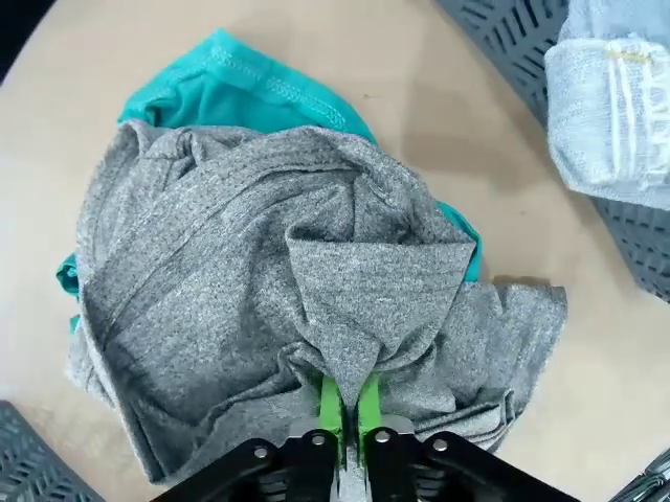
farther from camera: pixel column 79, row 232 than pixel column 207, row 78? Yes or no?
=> No
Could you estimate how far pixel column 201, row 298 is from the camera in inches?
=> 4.7
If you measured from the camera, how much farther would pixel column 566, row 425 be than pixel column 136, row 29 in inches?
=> 1.6
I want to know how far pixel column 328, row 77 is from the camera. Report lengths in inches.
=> 6.6
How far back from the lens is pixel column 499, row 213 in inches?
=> 7.0
